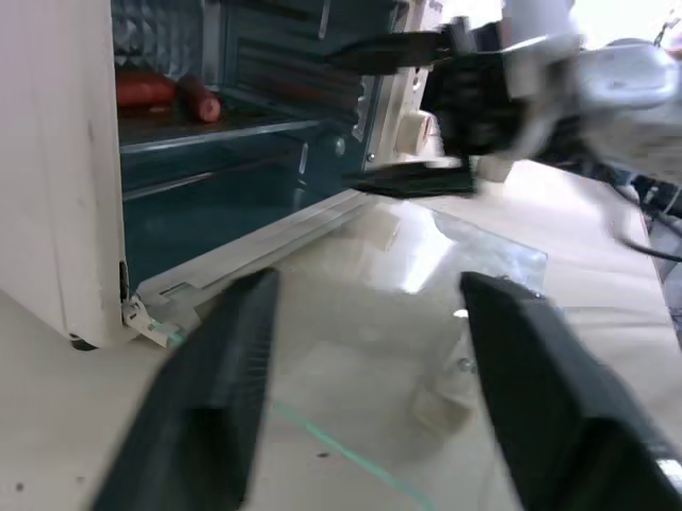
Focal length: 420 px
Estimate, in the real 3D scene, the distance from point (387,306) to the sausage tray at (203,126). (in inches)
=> 8.0
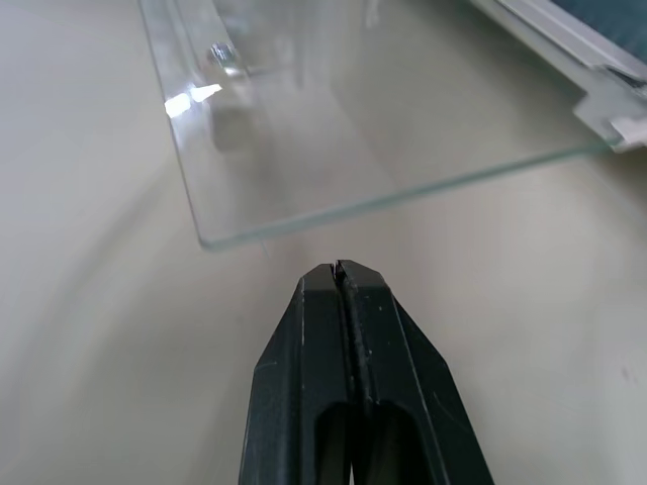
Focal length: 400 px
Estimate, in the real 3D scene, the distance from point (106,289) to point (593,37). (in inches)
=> 7.4
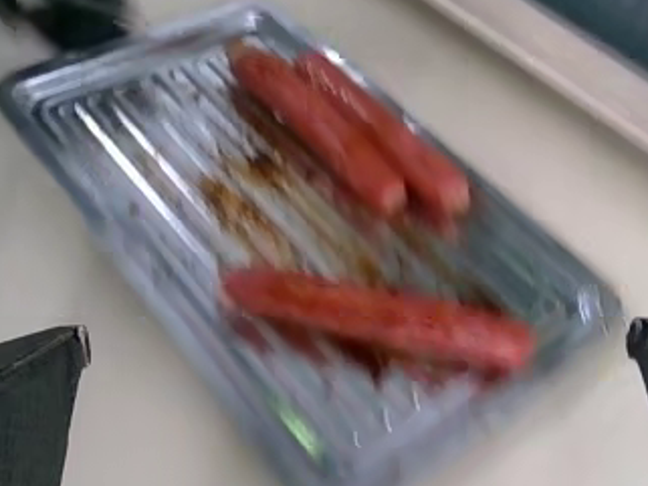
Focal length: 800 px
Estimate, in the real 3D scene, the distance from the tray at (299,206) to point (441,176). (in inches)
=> 2.1
